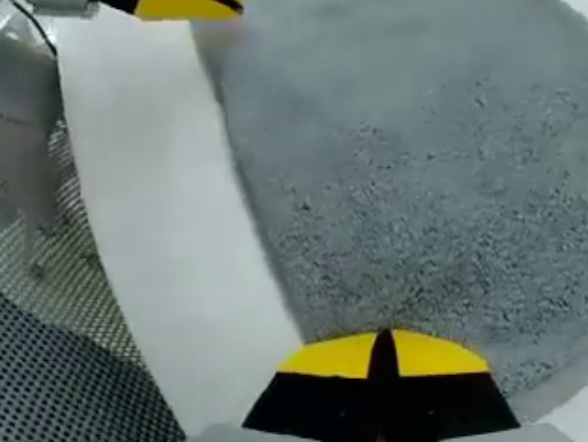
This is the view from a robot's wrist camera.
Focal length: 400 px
I want to know how far the point at (568,0) is from the camera. (in cm)
Estimated at 16.6 cm.

What's the depth to the point at (257,141) (cm)?
Close to 17.9 cm.

Estimate the distance from the camera to the point at (220,345). (in cm)
I'd estimate 14.6 cm.

Work out how far the point at (317,14) is from the camera's viewpoint. (in cm)
Around 20.3 cm.

Which one is farther, camera-wise: the point at (302,12) or the point at (216,293)?
The point at (302,12) is the more distant one.

How long would a straight line from the point at (568,0) to the point at (186,44) be (cm)?
Estimated: 24.0 cm.

What is the distance between the point at (220,345) and the point at (317,14), measured point to point (cm)?
17.9 cm

Camera distance of the point at (186,44) (cm)?
It's 22.5 cm away.

